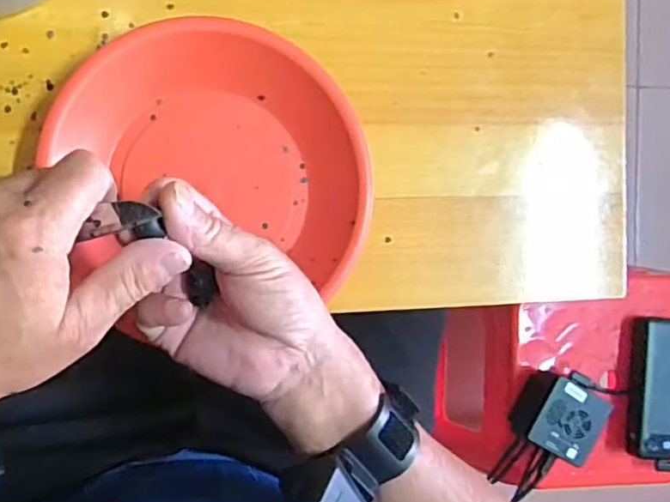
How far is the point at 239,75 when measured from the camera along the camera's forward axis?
39.7cm

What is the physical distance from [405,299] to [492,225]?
0.082 m

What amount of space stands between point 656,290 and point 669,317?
3.2 centimetres

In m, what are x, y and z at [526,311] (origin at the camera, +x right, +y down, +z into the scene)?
(0.205, 0.067, 0.691)

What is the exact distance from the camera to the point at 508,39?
44.3 cm

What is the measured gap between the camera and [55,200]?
25.3cm

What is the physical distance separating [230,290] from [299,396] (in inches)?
2.70

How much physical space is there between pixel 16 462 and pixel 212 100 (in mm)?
284

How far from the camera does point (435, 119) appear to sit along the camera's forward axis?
0.432 m

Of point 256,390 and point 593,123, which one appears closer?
point 256,390

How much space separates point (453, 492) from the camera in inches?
14.30

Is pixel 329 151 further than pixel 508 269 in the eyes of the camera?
No

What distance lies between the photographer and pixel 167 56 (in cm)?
38.5

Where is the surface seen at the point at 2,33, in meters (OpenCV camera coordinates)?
(-0.203, -0.131, 0.372)

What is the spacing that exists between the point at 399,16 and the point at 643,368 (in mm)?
487

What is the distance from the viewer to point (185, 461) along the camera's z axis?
1.402 feet

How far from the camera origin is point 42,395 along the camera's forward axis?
0.432 meters

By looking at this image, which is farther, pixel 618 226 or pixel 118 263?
pixel 618 226

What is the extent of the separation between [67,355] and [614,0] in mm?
422

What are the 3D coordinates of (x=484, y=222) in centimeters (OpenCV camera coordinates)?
(10.3, -1.8, 44.5)

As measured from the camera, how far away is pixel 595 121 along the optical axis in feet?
1.480

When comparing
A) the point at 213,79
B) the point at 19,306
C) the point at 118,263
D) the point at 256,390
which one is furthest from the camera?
the point at 213,79

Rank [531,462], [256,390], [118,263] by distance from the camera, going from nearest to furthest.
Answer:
[118,263]
[256,390]
[531,462]
